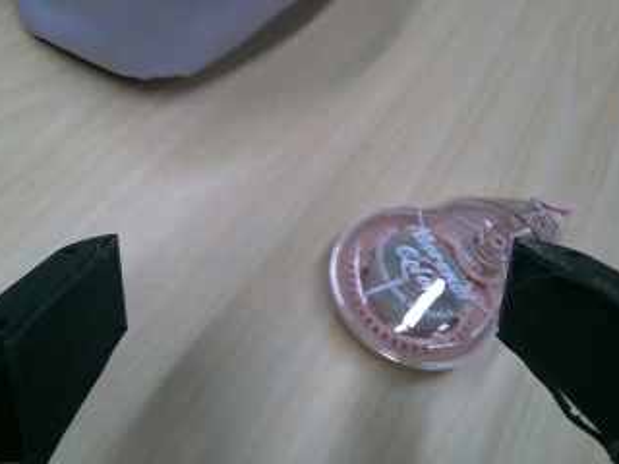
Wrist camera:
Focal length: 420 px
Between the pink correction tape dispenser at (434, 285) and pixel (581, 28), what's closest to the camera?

The pink correction tape dispenser at (434, 285).

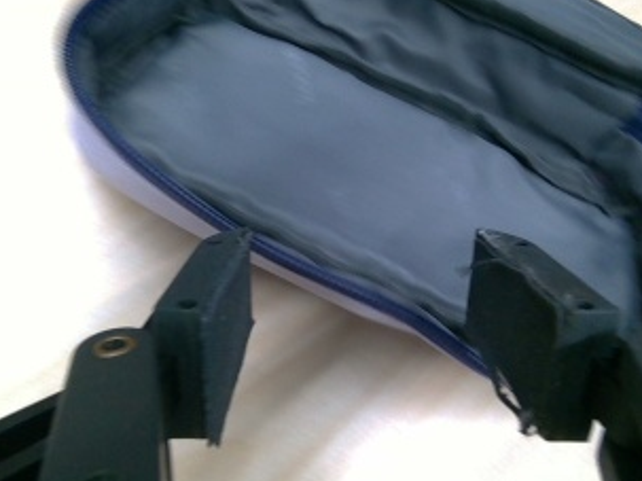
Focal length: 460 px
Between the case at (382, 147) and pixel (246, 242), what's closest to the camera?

Pixel (246, 242).

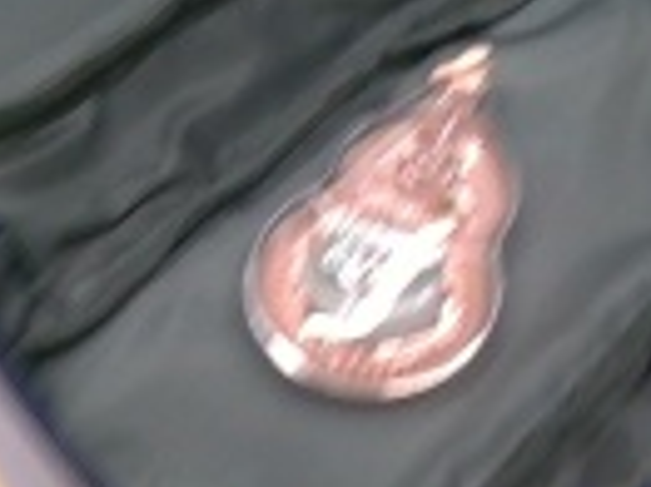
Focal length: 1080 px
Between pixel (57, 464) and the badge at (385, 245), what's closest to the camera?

Pixel (57, 464).

